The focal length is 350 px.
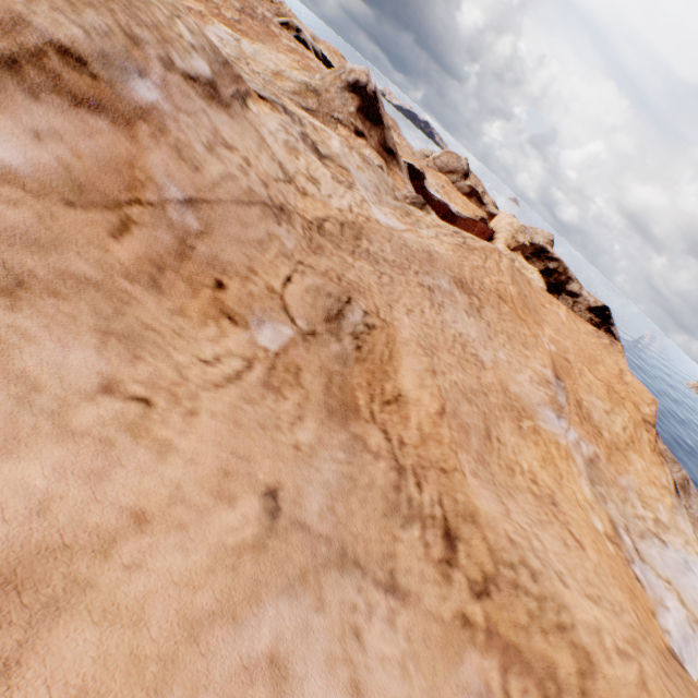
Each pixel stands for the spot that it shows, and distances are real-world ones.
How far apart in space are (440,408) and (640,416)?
25.4 ft

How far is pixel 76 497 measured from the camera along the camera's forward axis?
1.89 meters

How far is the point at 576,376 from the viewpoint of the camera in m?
9.19

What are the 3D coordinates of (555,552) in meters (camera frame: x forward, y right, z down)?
(4.67, 2.76, 2.72)

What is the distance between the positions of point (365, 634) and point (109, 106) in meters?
5.94

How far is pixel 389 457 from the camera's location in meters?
4.60

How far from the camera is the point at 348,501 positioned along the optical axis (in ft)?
12.9

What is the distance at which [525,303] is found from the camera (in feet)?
32.6

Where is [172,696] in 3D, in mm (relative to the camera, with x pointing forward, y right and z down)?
(1687, -851, 1679)

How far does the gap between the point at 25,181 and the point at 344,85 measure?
778 inches

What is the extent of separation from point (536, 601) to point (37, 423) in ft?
16.2

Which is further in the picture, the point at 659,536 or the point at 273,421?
the point at 659,536

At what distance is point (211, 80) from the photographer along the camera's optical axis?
5918 millimetres

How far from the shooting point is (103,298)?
2965mm

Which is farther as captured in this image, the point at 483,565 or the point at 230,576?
the point at 483,565

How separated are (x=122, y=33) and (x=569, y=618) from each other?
28.8ft

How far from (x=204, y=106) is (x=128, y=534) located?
6035mm

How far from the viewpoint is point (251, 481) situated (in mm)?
2973

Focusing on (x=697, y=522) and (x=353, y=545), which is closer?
(x=353, y=545)

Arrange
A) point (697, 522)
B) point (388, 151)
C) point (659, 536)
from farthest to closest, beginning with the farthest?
point (697, 522) → point (388, 151) → point (659, 536)

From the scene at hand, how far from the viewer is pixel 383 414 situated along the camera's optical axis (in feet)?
17.1

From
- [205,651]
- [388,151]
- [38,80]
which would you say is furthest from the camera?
[388,151]

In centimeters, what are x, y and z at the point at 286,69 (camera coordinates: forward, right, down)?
(1753, -315, -1405)
